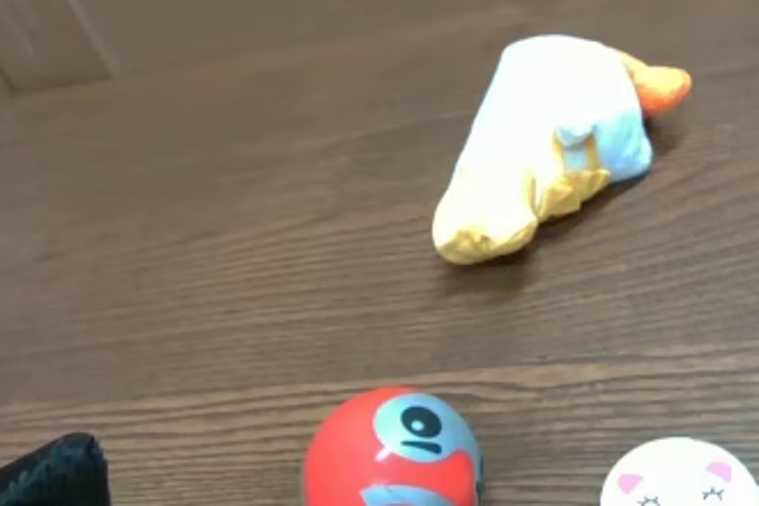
Question: The red ball at (394,461), left or right of the fingertips, and how much (inches)? Return JSON. Count right as positive.
Answer: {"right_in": -0.9}

Question: Would the hand remain short of the red ball at (394,461) following a 5 inches forward move along its axis? Return JSON.
Answer: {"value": false}

